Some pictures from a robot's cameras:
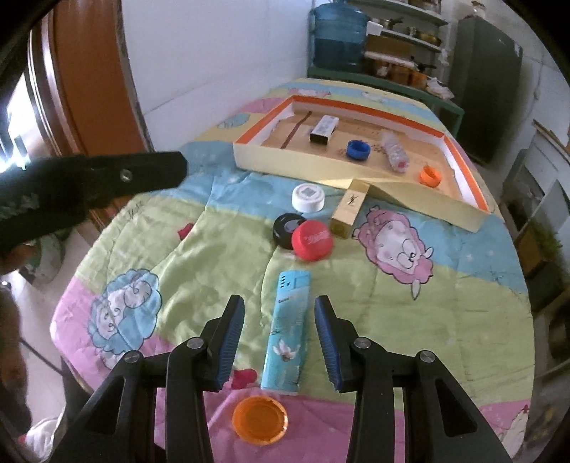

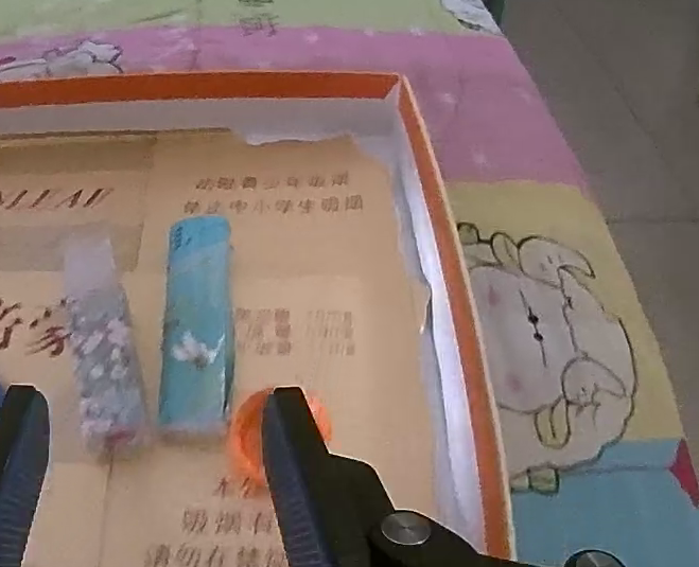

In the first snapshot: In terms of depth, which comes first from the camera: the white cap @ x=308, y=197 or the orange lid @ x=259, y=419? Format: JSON {"result": "orange lid"}
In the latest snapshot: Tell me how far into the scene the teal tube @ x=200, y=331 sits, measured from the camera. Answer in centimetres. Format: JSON {"result_cm": 20.7}
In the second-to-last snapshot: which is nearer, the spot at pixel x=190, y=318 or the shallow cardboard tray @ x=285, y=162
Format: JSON {"result": "spot at pixel x=190, y=318"}
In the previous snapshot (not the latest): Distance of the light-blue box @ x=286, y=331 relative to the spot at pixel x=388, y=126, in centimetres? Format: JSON {"result_cm": 37.9}
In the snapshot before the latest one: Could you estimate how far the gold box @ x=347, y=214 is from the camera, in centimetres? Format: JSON {"result_cm": 17.1}
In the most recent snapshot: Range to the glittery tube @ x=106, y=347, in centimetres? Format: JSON {"result_cm": 18.9}
